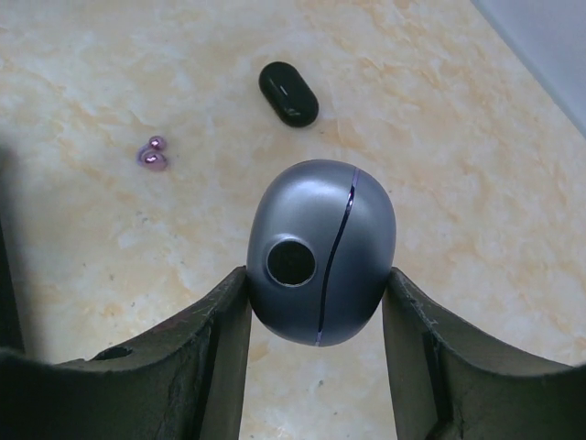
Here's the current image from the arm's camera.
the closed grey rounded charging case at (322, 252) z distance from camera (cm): 12.1
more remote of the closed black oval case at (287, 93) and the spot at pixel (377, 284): closed black oval case at (287, 93)
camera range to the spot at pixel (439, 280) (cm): 35.3
